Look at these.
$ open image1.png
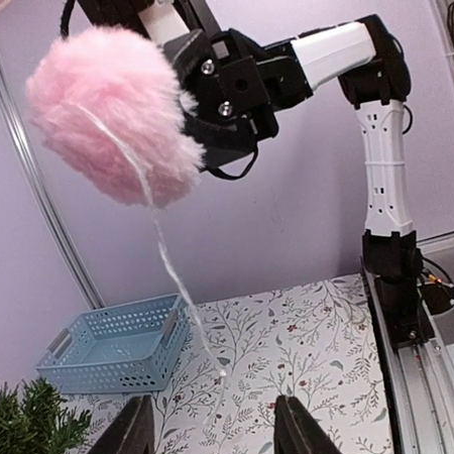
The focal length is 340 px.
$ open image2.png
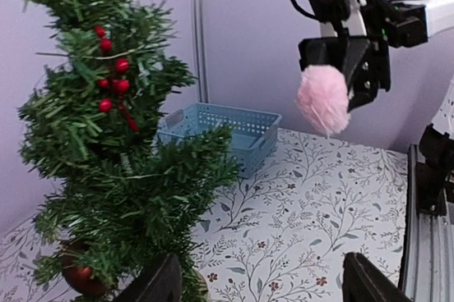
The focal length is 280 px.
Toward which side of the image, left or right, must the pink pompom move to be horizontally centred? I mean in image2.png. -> left
